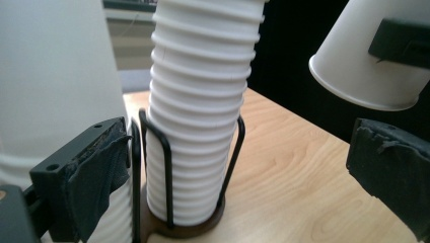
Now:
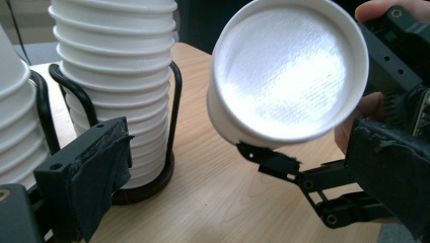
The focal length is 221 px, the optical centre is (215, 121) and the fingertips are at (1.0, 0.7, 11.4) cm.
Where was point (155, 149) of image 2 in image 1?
[211, 188]
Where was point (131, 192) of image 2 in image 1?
[183, 229]
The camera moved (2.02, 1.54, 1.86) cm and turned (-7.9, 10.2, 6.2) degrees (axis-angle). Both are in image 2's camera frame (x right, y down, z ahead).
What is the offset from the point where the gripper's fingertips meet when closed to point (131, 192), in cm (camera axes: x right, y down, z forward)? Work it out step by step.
Same point in image 1: (183, 229)
Lens distortion: small
Without the rotation = (183, 229) rotated by (7.9, -10.2, -6.2) degrees = (155, 201)
Disparity in x = 155 - 131 = 24 px
Pixels from centre = 155 - 215 = -60 px
Depth = (focal length × move right - pixels from centre × move ahead) / disparity = (221 × 2.02 - (-60) × 1.86) / 24 = (446.42 - (-111.6)) / 24 = 558.02 / 24 = 23.3 cm
Right of the camera = (x - centre x) × depth / focal length = (131 - 215) × 23.3 / 221 = -8.9 cm
Down from the camera = (y - centre y) × depth / focal length = (192 - 121) × 23.3 / 221 = 7.5 cm
From the fingertips = (right, down, depth) - fingertips = (-8.9, 7.5, 23.3) - (1.0, 0.7, 11.4) = (-9.9, 6.8, 11.9) cm
Is that point where the fingertips would close? no
